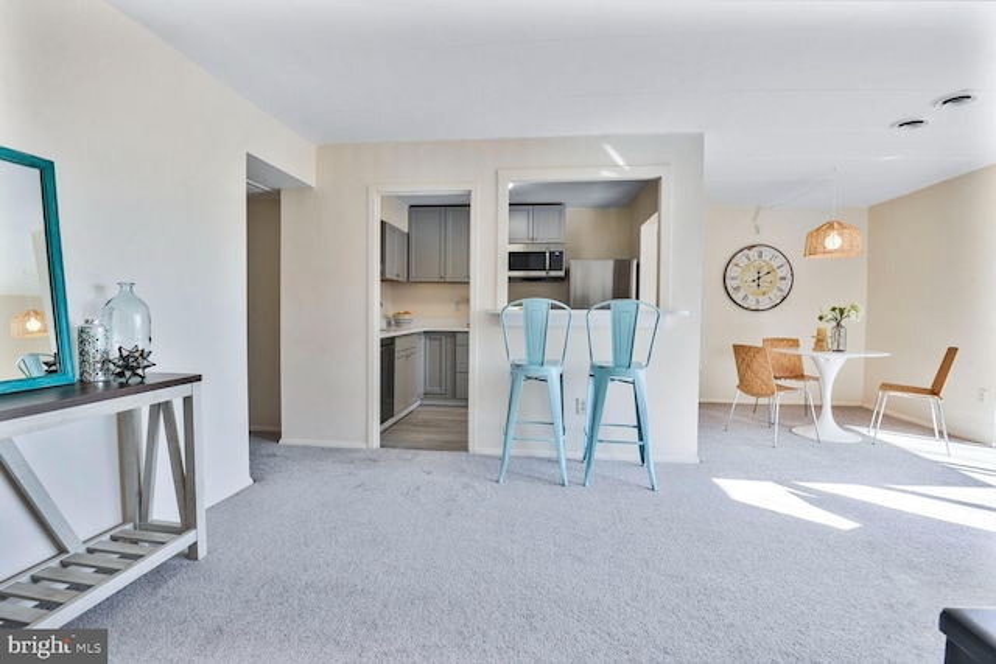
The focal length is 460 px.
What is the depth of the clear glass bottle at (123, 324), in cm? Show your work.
Opposite edges: (121, 281), (130, 349)
Real size ~ 29.2 cm
Apparent size = sqrt((130 - 121)**2 + (349 - 281)**2) = 69 px
Distance = focal length * real size / apparent size = 460 * 29.2 / 69 = 194.7 cm
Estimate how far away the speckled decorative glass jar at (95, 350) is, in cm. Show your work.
Opposite edges: (91, 318), (94, 383)
Real size ~ 25.2 cm
Apparent size = sqrt((94 - 91)**2 + (383 - 318)**2) = 65 px
Distance = focal length * real size / apparent size = 460 * 25.2 / 65 = 178.3 cm
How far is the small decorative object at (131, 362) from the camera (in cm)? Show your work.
Opposite edges: (109, 363), (155, 364)
Real size ~ 18.6 cm
Apparent size = sqrt((155 - 109)**2 + (364 - 363)**2) = 46 px
Distance = focal length * real size / apparent size = 460 * 18.6 / 46 = 186.0 cm
